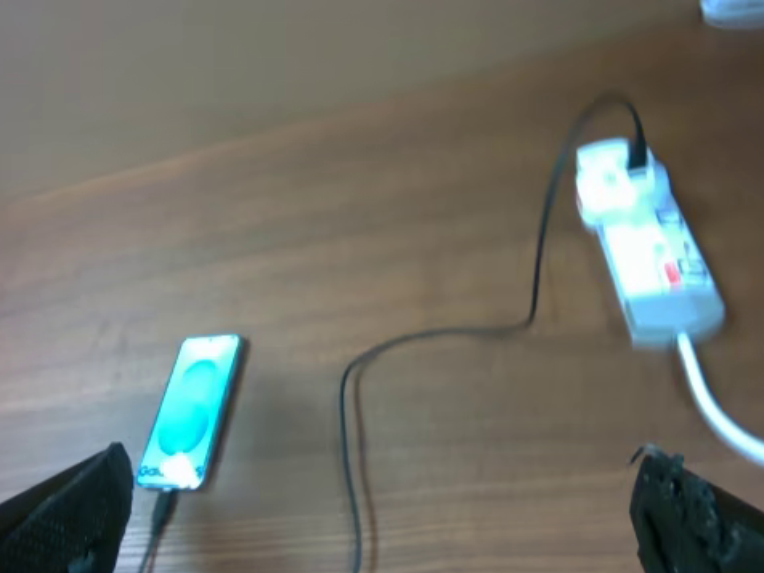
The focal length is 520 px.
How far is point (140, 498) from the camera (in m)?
0.439
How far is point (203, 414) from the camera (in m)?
0.462
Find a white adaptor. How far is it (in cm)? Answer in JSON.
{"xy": [671, 304], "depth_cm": 38.6}
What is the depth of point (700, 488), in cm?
7.7
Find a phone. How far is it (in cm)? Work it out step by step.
Location: (201, 382)
Opposite edges: (167, 488), (219, 336)
Size in the image = √((219 - 167)² + (488 - 336)²) = 161 px
Physical size ≈ 14.3 cm
Depth = focal length · physical size / size in the image = 520 · 14.3 / 161 = 46.2 cm
